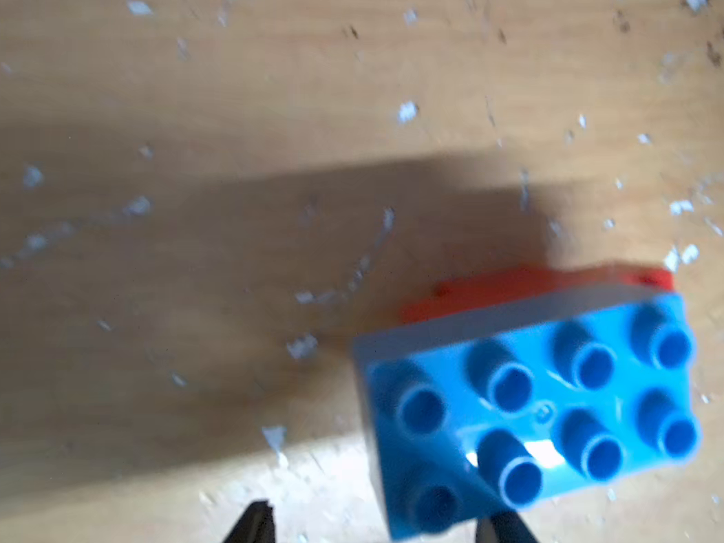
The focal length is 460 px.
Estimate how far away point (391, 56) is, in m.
0.13
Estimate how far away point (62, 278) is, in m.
0.12
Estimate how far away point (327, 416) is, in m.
0.14
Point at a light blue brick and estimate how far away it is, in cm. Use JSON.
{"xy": [528, 414], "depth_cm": 8.9}
